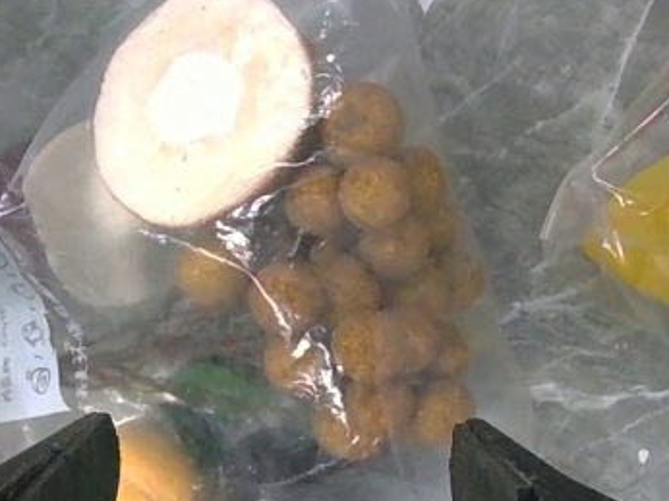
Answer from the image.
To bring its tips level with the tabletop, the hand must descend 164 millimetres.
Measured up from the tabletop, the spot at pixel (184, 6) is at 77 millimetres.
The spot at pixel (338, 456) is 64 millimetres above the tabletop.
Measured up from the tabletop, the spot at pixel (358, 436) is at 70 millimetres.
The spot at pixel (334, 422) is 73 millimetres above the tabletop.
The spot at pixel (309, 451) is 61 millimetres above the tabletop.
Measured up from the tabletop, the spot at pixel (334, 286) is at 85 millimetres.
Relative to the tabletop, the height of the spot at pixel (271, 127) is 87 millimetres.
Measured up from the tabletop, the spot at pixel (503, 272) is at 0 millimetres.
